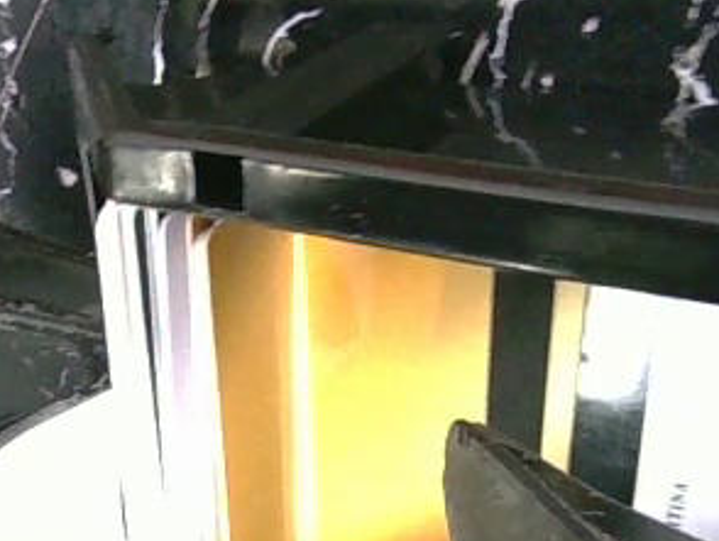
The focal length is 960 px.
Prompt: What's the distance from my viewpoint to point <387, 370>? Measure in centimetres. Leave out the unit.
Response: 17.5

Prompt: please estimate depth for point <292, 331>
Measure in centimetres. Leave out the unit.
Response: 16.5

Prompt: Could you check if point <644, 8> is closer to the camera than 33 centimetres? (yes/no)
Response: Yes

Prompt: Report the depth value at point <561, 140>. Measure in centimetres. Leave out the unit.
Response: 14.2

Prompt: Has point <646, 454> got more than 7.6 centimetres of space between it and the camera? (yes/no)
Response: Yes

